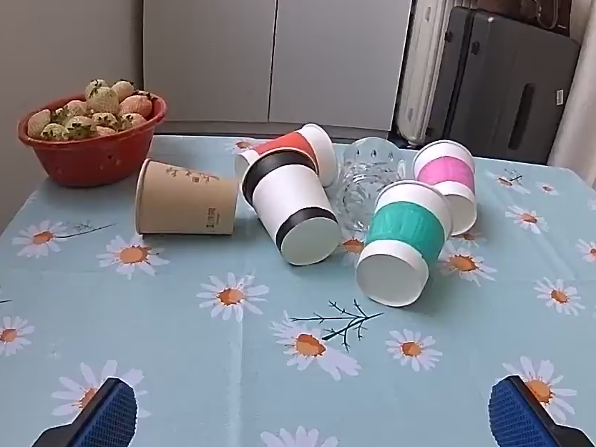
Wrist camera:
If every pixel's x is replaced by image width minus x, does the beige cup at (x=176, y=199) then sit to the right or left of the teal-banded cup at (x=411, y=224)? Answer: Right
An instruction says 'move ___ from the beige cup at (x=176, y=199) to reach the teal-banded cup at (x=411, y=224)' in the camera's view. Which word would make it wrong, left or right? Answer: Left
